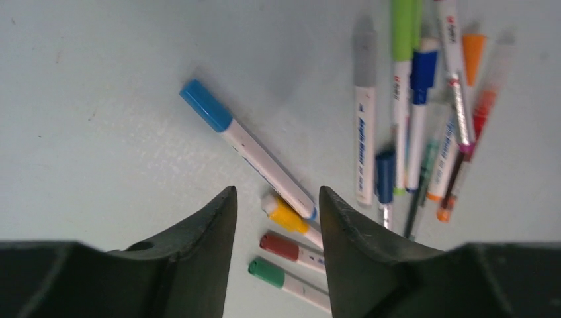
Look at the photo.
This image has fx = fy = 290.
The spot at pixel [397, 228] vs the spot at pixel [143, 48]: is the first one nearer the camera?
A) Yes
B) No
B

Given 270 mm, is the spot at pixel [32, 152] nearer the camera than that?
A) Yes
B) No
A

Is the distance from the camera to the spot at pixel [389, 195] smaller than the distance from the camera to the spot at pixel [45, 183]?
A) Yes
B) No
B

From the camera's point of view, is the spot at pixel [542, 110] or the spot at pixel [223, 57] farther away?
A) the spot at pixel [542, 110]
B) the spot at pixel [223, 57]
A

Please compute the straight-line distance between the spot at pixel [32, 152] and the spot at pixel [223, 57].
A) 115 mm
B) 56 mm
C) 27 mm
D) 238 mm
A

